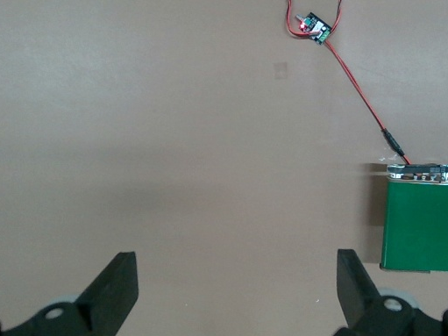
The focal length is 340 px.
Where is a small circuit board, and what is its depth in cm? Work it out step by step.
Position in the image: (311, 25)
Opposite edges: (299, 15), (327, 38)
Span in pixels = √((327 - 299)² + (38 - 15)²) = 36 px
Actual span ≈ 6.3 cm
Distance = focal length · actual span / span in pixels = 340 · 6.3 / 36 = 59.5 cm
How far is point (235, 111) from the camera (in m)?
0.611
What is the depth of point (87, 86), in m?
0.606
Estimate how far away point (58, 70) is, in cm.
60.4
